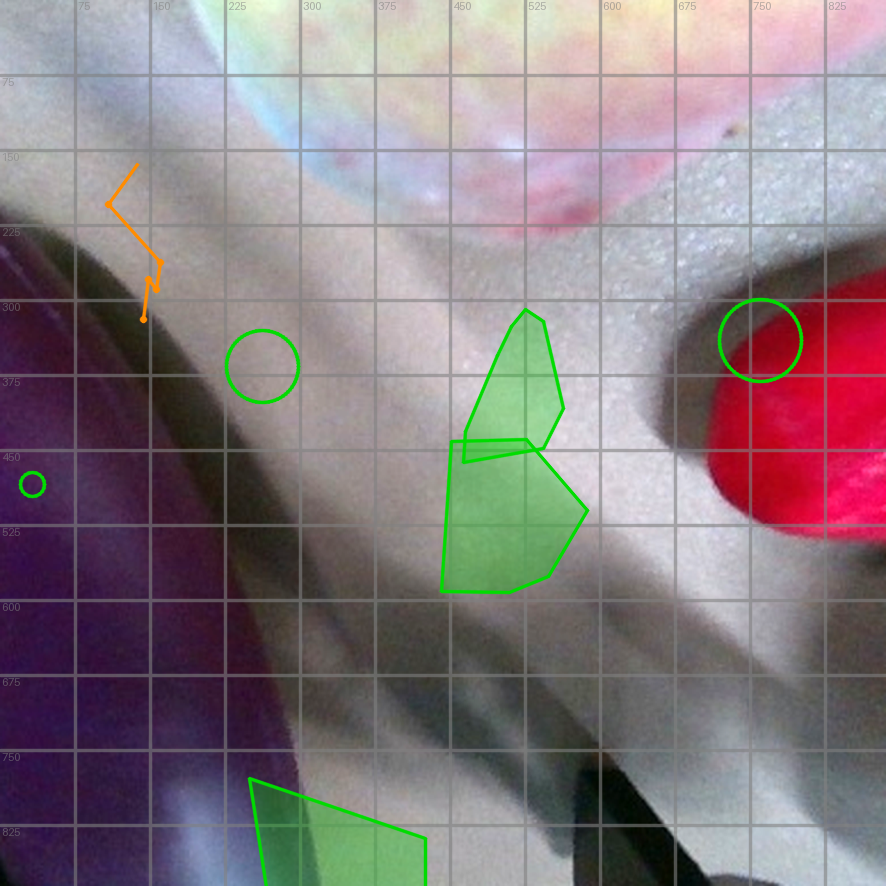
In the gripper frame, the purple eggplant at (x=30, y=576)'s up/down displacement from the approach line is 6 cm up.
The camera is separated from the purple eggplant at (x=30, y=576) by 10 cm.
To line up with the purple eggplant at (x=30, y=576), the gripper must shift left.
